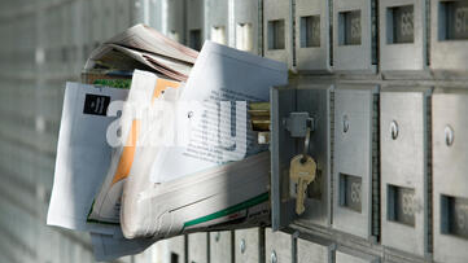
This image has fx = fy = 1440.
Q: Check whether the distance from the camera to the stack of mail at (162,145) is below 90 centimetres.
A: No.
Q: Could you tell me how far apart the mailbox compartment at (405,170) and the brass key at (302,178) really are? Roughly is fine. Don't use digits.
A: Eleven centimetres.
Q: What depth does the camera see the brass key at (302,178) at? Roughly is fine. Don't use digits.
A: One hundred twenty-seven centimetres.
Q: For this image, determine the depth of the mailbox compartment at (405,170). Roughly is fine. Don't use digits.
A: One hundred twenty centimetres.
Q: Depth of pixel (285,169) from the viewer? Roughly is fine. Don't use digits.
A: One hundred twenty-nine centimetres.
